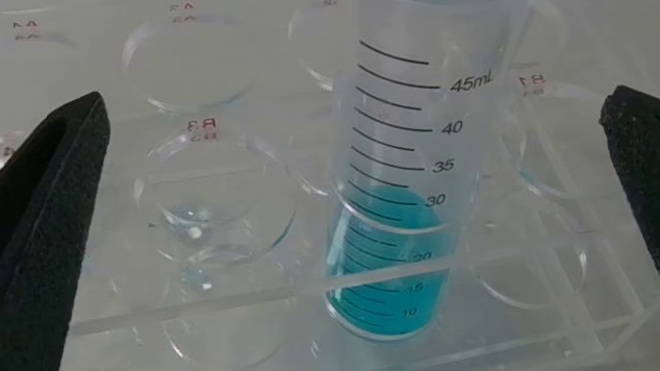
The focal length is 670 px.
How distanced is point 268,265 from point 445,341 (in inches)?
2.17

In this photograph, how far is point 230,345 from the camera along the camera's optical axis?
0.612 ft

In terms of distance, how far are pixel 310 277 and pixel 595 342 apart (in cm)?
8.4

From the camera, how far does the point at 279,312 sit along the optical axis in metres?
0.19

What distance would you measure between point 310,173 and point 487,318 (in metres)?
0.07

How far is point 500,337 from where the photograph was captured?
0.645ft

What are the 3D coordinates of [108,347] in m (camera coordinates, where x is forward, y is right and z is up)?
(0.182, -0.060, -0.043)

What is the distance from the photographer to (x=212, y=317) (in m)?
0.19

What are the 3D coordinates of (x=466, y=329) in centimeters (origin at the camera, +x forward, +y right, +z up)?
(19.7, 3.9, -4.1)

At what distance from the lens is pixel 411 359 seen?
191mm

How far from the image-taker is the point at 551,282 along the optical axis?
20.7cm

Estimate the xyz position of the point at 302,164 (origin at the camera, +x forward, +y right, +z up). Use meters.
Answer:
(0.223, -0.009, 0.007)

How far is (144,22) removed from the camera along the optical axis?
0.839 feet

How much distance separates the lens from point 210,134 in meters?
0.23

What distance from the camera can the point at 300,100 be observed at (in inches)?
9.40

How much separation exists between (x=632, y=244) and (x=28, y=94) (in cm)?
20.9
